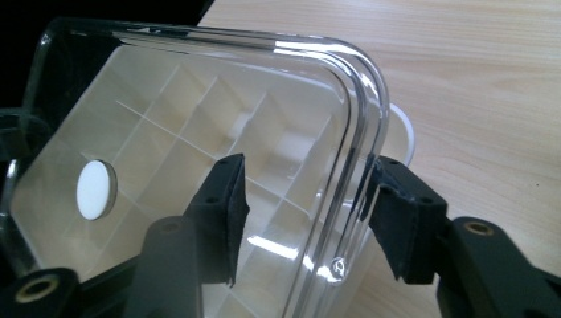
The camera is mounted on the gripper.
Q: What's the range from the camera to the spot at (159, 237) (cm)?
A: 6.4 centimetres
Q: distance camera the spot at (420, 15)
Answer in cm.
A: 24.7 centimetres
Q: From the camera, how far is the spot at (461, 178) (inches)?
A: 7.4 inches
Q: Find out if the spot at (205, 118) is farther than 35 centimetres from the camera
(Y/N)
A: N
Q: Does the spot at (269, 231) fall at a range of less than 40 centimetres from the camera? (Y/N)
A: Y
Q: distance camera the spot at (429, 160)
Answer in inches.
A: 7.8 inches
